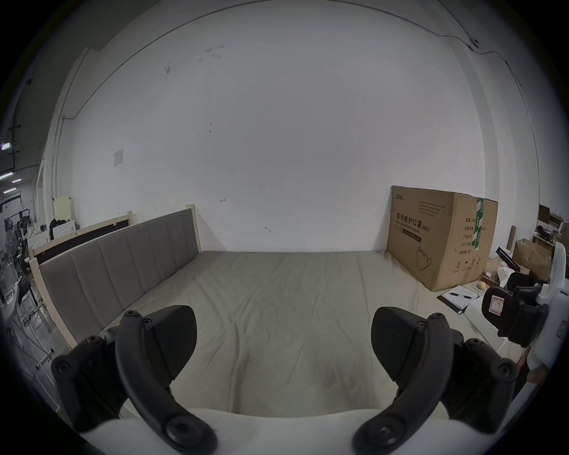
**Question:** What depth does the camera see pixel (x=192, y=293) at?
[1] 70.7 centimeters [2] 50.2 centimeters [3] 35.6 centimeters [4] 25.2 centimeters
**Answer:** 1

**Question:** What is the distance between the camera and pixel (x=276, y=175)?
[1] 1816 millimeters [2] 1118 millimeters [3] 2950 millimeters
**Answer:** 2

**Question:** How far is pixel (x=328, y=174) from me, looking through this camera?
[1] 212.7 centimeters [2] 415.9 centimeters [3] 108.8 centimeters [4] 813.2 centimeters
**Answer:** 3

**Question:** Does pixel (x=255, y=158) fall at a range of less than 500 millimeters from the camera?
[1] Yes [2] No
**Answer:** 2

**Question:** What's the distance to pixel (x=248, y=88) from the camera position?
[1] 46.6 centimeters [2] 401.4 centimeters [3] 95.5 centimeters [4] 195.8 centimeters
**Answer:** 3

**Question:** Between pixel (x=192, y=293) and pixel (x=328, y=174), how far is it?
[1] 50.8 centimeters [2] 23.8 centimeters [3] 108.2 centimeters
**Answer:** 3

